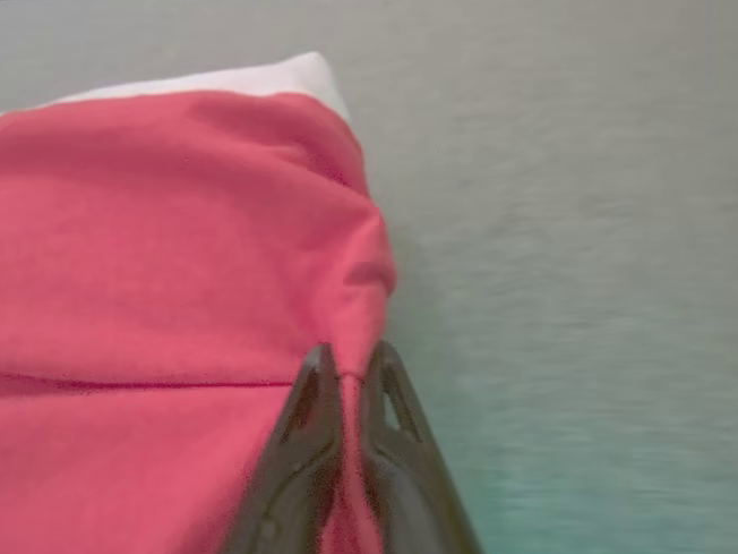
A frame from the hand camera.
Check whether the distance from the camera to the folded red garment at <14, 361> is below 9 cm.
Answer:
No.
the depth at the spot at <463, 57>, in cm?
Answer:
21.6 cm.
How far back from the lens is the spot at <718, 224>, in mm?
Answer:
163 mm.
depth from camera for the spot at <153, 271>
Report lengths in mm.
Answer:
130 mm.
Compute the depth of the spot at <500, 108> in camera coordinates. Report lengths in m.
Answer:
0.197 m.
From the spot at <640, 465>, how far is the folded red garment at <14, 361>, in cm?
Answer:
14.3 cm.
